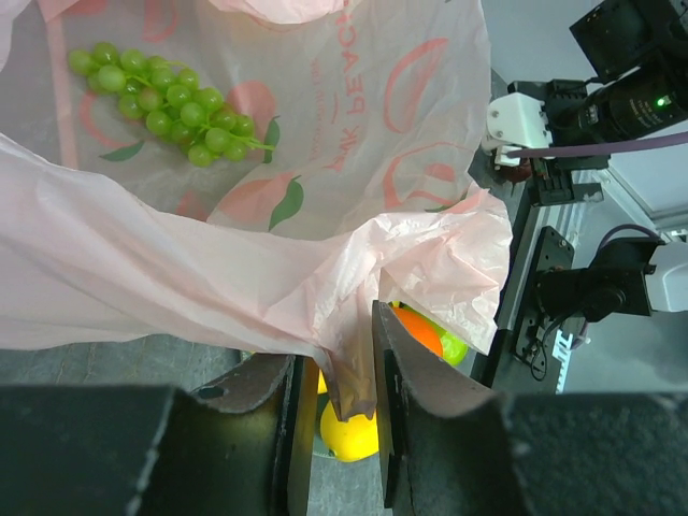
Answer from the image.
depth of point column 499, row 319
Use a full sentence. The camera is separated from point column 499, row 319 by 539 mm.
depth of point column 654, row 102
Use a full sentence. The camera is separated from point column 654, row 102 by 342 mm.
depth of point column 518, row 231
Use a full sentence. The camera is separated from point column 518, row 231 by 586 mm.
depth of point column 515, row 378
Use a full sentence. The camera is separated from point column 515, row 378 by 526 mm.
depth of point column 134, row 55
Use a full sentence. The camera is separated from point column 134, row 55 by 322 mm.
